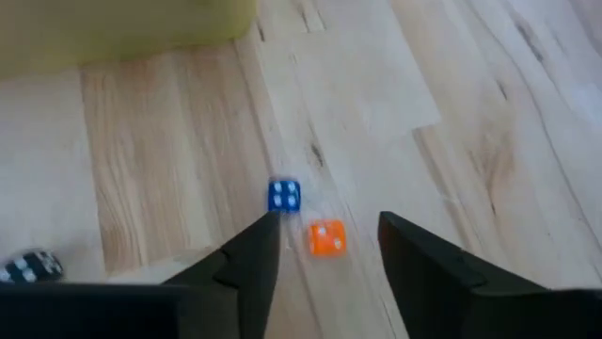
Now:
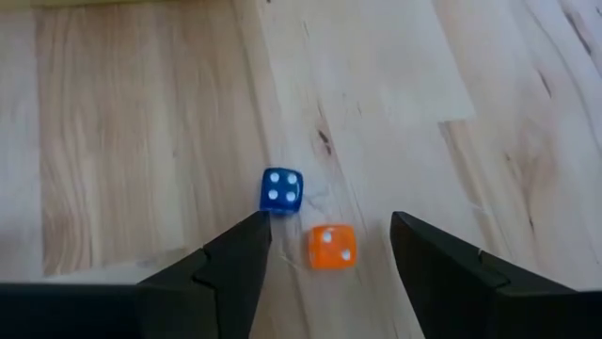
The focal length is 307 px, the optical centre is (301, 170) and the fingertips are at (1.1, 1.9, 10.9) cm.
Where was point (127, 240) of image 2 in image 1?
[166, 243]
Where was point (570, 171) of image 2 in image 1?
[525, 164]
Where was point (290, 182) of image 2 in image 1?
[290, 189]
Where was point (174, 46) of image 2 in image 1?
[189, 84]
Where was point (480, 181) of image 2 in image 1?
[448, 176]
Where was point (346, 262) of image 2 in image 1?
[339, 250]
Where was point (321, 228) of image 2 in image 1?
[317, 224]
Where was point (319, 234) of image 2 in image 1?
[316, 229]
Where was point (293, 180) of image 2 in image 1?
[292, 187]
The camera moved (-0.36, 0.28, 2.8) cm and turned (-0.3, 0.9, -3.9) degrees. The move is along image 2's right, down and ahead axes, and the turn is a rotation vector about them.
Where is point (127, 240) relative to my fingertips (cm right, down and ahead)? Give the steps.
Match in image 1: (166, 243)
Lens distortion: small
With the camera's turn undone = (166, 243) rotated by (0.3, -0.9, 3.9) degrees = (156, 232)
Shift in x = 156 − 127 = 29 px
Pixels from centre = 156 − 301 = -145 px
Depth = (focal length × move right − pixels from centre × move ahead) / shift = (307 × (-0.36) − (-145) × 2.8) / 29 = (-110.52 − (-406)) / 29 = 295.48 / 29 = 10.2 cm
Right of the camera = (x − centre x) × depth / focal length = (127 − 301) × 10.2 / 307 = -5.8 cm
Down from the camera = (y − centre y) × depth / focal length = (240 − 170) × 10.2 / 307 = 2.3 cm
Offset = (right, down, depth) − fingertips = (-5.8, 2.3, 10.2) − (1.1, 1.9, 10.9) = (-6.9, 0.4, -0.7) cm
If I closed now, would that point be between the fingertips? no
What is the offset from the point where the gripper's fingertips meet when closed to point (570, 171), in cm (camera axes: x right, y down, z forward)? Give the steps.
Match in image 1: (525, 164)
Lens distortion: small
With the camera's turn undone = (525, 164) rotated by (0.3, -0.9, 3.9) degrees = (518, 177)
Shift in x = 518 − 570 = -52 px
Pixels from centre = 518 − 301 = 217 px
Depth = (focal length × move right − pixels from centre × move ahead) / shift = (307 × (-0.36) − 217 × 2.8) / (-52) = (-110.52 − 607.6) / (-52) = -718.12 / (-52) = 13.8 cm
Right of the camera = (x − centre x) × depth / focal length = (570 − 301) × 13.8 / 307 = 12.1 cm
Down from the camera = (y − centre y) × depth / focal length = (171 − 170) × 13.8 / 307 = 0.0 cm
Offset = (right, down, depth) − fingertips = (12.1, 0.0, 13.8) − (1.1, 1.9, 10.9) = (11.0, -1.9, 2.9) cm
If I closed now, would that point be between the fingertips? no
